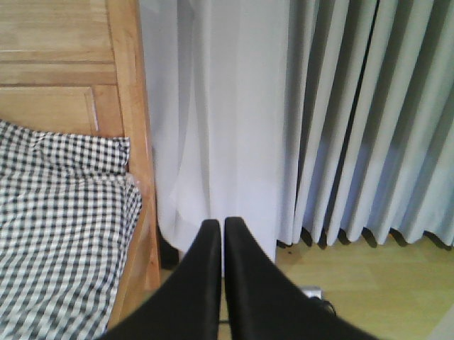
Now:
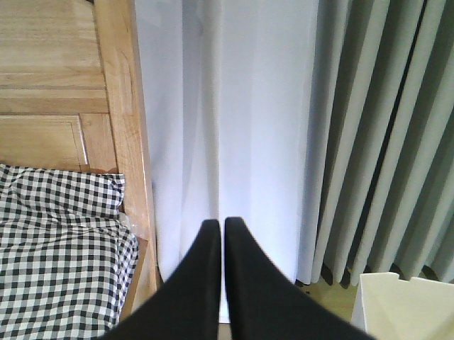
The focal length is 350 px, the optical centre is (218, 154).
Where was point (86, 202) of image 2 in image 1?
[97, 161]
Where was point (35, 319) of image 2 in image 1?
[63, 239]
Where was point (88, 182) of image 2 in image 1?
[99, 144]
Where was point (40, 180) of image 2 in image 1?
[59, 141]
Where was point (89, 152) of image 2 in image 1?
[99, 119]
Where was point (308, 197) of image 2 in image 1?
[287, 165]
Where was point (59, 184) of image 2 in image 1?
[74, 145]
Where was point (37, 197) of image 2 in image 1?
[57, 155]
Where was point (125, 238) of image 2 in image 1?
[130, 190]
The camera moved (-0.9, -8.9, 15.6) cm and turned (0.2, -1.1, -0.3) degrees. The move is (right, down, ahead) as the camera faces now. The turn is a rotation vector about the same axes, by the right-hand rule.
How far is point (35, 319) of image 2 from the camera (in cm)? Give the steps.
Match in image 1: (63, 239)
Lens distortion: small
Corrected for the turn = (63, 239) rotated by (-0.2, 1.1, 0.3) degrees = (70, 239)
Shift in y = 239 - 319 = -80 px
Pixels from centre = 239 - 154 = 85 px
Depth = (focal length · move down - pixels from centre · move ahead) / shift = (350 · (-8.9) - 85 · 15.6) / (-80) = (-3115 - 1326) / (-80) = -4441 / (-80) = 55.5 cm
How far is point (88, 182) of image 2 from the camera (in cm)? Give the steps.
Match in image 1: (99, 144)
Lens distortion: small
Corrected for the turn = (99, 144) rotated by (-0.2, 1.1, 0.3) degrees = (107, 145)
Shift in y = 145 - 182 = -37 px
Pixels from centre = 145 - 154 = -9 px
Depth = (focal length · move down - pixels from centre · move ahead) / shift = (350 · (-8.9) - (-9) · 15.6) / (-37) = (-3115 - (-140.4)) / (-37) = -2974.6 / (-37) = 80.4 cm
